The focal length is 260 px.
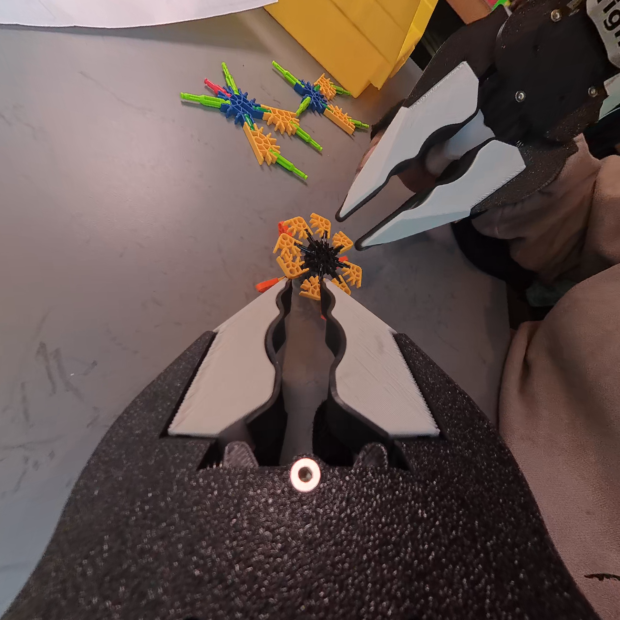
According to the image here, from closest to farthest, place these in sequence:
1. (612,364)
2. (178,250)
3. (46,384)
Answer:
(46,384) < (178,250) < (612,364)

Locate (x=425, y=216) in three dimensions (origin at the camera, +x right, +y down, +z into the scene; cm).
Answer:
(6.4, -5.2, 14.5)

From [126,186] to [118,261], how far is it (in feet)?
0.165

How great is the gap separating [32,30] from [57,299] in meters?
0.178

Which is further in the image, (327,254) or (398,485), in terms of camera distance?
(327,254)

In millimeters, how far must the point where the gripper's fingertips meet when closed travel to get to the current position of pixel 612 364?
249

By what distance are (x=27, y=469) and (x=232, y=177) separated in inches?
7.53

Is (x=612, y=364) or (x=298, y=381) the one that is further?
(x=612, y=364)

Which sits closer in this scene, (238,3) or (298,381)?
(298,381)

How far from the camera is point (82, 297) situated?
0.124 m

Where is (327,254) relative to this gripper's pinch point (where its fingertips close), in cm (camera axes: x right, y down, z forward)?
(1.1, -2.1, 1.1)

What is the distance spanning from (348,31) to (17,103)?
31.0 centimetres

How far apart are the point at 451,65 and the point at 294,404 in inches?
8.05

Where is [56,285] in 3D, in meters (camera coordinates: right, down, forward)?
(-0.117, -0.011, 0.121)

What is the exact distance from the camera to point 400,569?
41 millimetres

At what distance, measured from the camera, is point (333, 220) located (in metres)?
0.230

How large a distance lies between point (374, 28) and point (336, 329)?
0.350m

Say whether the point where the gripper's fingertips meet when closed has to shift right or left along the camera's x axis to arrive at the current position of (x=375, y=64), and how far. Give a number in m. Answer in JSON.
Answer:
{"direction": "right", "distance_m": 0.074}

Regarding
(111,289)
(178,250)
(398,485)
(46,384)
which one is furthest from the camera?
(178,250)

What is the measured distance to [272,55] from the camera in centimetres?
27.6

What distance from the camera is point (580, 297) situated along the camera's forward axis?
0.247 meters

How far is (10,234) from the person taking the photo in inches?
4.69

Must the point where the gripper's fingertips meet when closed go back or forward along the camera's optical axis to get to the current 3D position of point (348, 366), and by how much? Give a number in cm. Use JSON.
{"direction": "back", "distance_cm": 7.0}

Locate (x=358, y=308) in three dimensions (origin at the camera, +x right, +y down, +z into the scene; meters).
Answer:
(0.021, -0.001, 0.111)

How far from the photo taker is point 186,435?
63 millimetres

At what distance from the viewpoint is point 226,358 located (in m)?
0.085

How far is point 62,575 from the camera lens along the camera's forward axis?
0.043 meters
